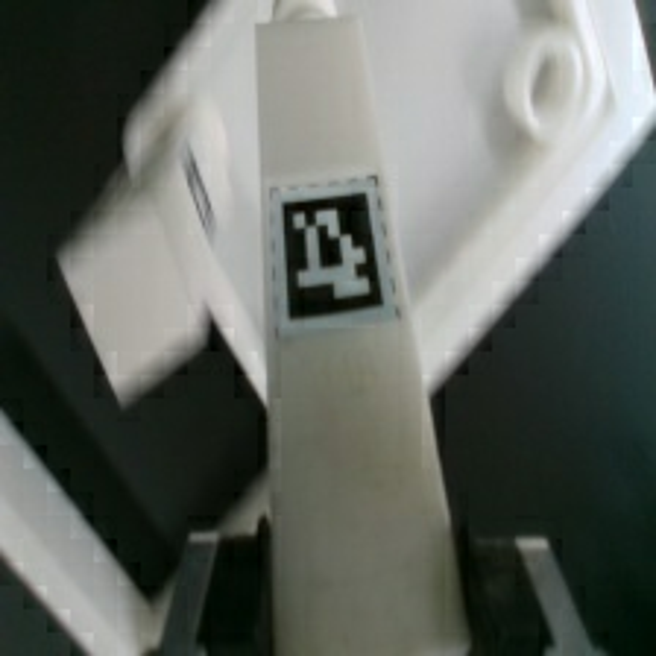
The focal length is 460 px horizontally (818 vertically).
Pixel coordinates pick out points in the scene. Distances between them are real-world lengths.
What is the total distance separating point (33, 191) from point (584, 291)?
0.34 meters

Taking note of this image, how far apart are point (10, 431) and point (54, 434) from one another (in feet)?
0.08

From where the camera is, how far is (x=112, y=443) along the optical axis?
0.998 ft

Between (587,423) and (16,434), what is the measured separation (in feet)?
1.28

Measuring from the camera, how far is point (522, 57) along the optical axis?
0.26 metres

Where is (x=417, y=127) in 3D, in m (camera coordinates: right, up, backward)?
(0.050, 0.065, -0.274)

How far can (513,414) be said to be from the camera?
1.103 ft

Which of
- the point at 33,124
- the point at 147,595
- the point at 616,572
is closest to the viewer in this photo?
the point at 33,124

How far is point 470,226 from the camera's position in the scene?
27.4 centimetres

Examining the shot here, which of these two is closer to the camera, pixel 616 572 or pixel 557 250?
pixel 557 250

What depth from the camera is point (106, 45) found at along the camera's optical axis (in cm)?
24.6

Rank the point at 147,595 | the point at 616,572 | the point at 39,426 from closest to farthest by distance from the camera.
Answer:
1. the point at 39,426
2. the point at 147,595
3. the point at 616,572

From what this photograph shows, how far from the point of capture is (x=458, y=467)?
343mm

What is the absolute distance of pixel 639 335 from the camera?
33.1 centimetres

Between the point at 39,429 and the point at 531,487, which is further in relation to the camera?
the point at 531,487

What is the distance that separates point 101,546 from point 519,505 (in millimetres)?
306

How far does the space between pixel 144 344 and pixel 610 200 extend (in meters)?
0.29

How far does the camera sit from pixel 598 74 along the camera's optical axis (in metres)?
0.25

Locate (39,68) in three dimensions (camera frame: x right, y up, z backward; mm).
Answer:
(-155, 76, -245)

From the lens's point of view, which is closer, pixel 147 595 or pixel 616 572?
pixel 147 595

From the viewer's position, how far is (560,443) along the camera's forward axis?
1.140 feet

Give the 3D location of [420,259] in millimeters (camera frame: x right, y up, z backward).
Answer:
(56, 23, -295)

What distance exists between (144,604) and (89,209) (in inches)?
6.53
